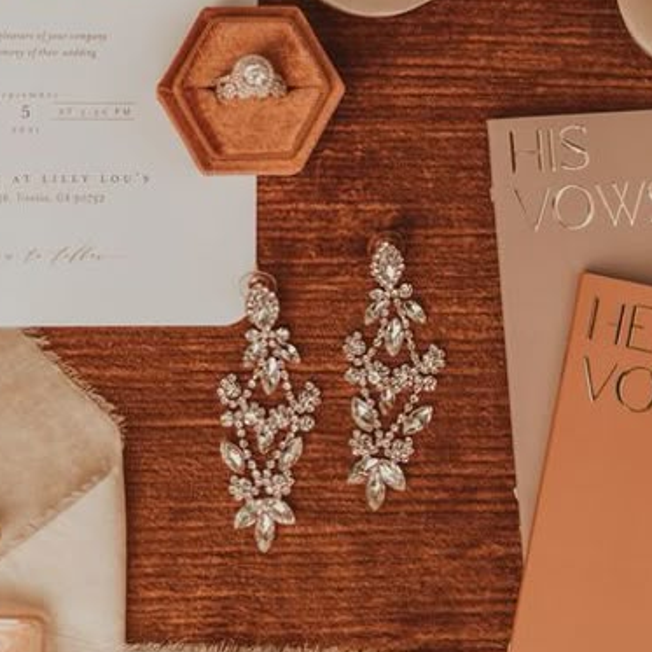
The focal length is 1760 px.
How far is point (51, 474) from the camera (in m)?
0.48
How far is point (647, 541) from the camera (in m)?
0.48
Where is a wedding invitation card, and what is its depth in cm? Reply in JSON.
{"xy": [42, 16], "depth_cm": 49.2}
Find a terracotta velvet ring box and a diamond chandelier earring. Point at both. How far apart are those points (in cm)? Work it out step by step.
Terracotta velvet ring box: at (240, 114), depth ≈ 47.9 cm
Diamond chandelier earring: at (264, 416), depth ≈ 48.8 cm
Gap across the image ≈ 8.5 cm
Depth gap = 48.8 - 47.9 = 0.9 cm
Straight-line distance = √(gap across the image² + depth gap²) = √(8.5² + 0.9²) = 8.5 cm
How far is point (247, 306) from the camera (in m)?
0.49
